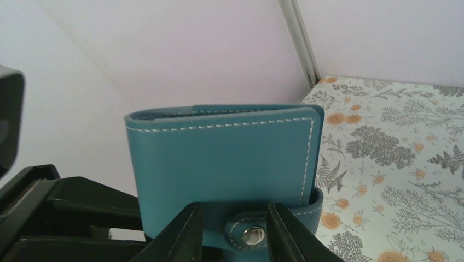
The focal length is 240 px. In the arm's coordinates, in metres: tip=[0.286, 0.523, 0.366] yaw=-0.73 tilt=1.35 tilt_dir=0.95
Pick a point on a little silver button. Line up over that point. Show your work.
Little silver button: pixel (253, 236)
Going straight down, the gripper lands at: (237, 216)
Error right in the image ≈ 0.002 m
Error up in the image ≈ -0.004 m
Image right, in the arm's axes = (cos(yaw), sin(yaw)) = (cos(-0.73), sin(-0.73)) = (0.745, -0.667)
Image up, in the arm's axes = (-sin(yaw), cos(yaw)) = (0.667, 0.745)
Move = error right × image right + error up × image up = 0.002 × (0.745, -0.667) + (-0.004) × (0.667, 0.745) = (-0.001, -0.004) m
Goal = tip + move = (0.286, 0.523) + (-0.001, -0.004) = (0.285, 0.519) m
Distance to move = √((-0.001)² + (-0.004)²) = 0.004 m
Lined up before moving (within 0.02 m)? 0.004 < 0.02, so yes
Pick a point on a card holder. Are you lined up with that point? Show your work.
Card holder: pixel (224, 155)
Going straight down, the gripper lands at: (237, 216)
Error right in the image ≈ 0.008 m, after correcting for the viewing angle (in raw pixels, the point is left of the landing spot)
Error up in the image ≈ 0.009 m
Image right, in the arm's axes = (cos(yaw), sin(yaw)) = (cos(-0.73), sin(-0.73)) = (0.745, -0.667)
Image up, in the arm's axes = (-sin(yaw), cos(yaw)) = (0.667, 0.745)
Move = error right × image right + error up × image up = 0.008 × (0.745, -0.667) + 0.009 × (0.667, 0.745) = (0.012, 0.001) m
Goal = tip + move = (0.286, 0.523) + (0.012, 0.001) = (0.298, 0.524) m
Distance to move = √(0.012² + 0.001²) = 0.012 m
Lined up (within 0.02 m)? 0.012 < 0.02, so yes
